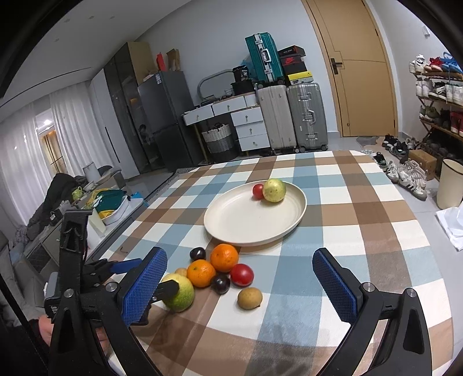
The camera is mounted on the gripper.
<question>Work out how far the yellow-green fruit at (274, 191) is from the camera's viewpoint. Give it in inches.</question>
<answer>13.1 inches</answer>
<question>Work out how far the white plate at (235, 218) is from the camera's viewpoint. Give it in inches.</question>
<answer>13.8 inches</answer>
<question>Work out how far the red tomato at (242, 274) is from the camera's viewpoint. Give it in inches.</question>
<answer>8.3 inches</answer>
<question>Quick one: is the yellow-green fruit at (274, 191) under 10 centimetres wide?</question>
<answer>Yep</answer>
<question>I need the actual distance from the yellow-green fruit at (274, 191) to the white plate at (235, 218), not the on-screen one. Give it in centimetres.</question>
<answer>9.3 centimetres</answer>
